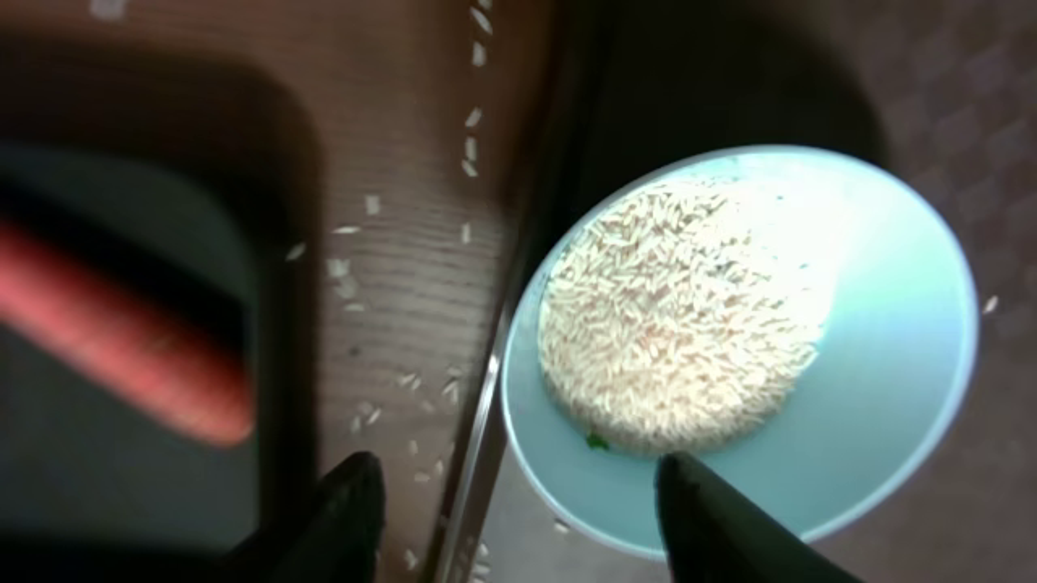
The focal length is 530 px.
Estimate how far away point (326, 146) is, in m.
0.160
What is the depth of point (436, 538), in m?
0.214
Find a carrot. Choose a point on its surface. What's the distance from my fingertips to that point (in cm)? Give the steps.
Where the fingertips would meet: pixel (517, 478), depth ≈ 9.5 cm
Carrot: pixel (135, 348), depth ≈ 15.2 cm
Forward = object depth - fingertip depth = 15.2 - 9.5 = 5.7 cm
Right of the fingertips ≈ -11.2 cm
Down from the fingertips ≈ -1.7 cm
Distance = √(forward² + right² + down²) = √(5.7² + (-11.2)² + (-1.7)²) = 12.7 cm
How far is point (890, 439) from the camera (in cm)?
15.0
